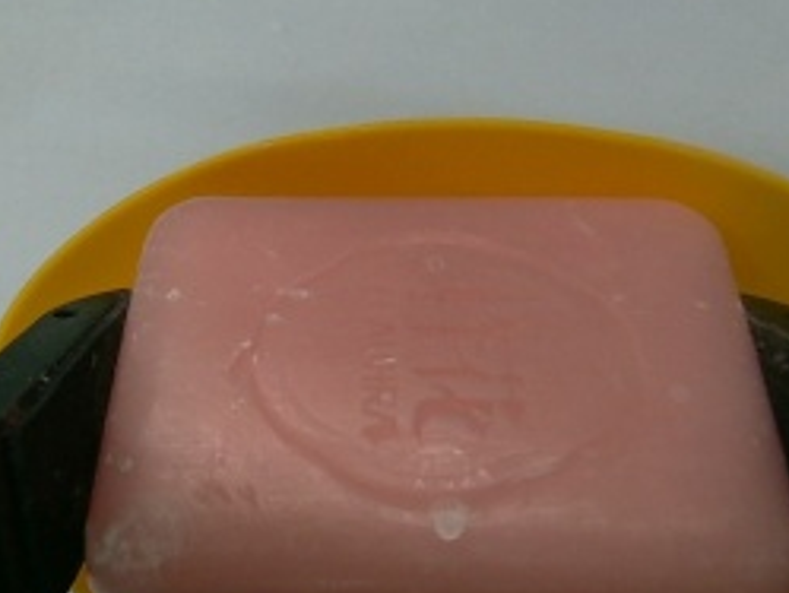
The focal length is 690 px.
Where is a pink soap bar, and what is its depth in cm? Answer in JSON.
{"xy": [442, 429], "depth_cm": 7.4}
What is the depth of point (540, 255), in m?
0.08
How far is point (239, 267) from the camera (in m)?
0.08
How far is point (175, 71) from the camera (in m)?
0.18
